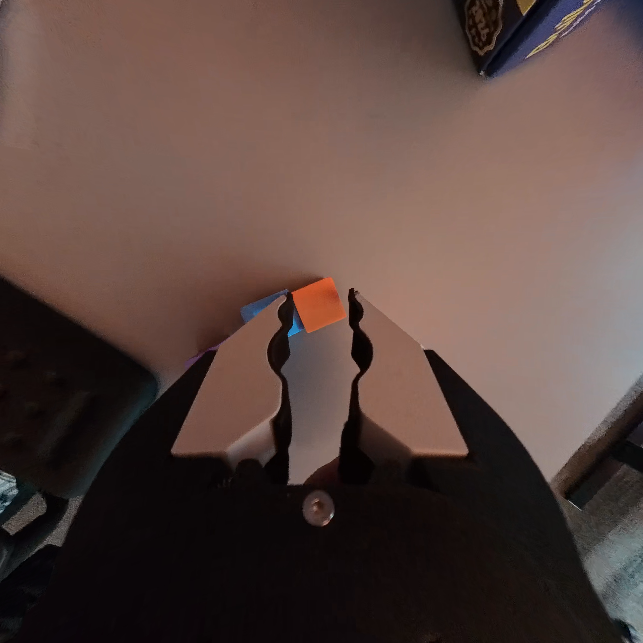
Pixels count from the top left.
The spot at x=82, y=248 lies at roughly 6 inches from the camera.
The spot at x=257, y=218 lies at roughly 7 inches from the camera.
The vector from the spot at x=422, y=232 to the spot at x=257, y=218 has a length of 4 inches.
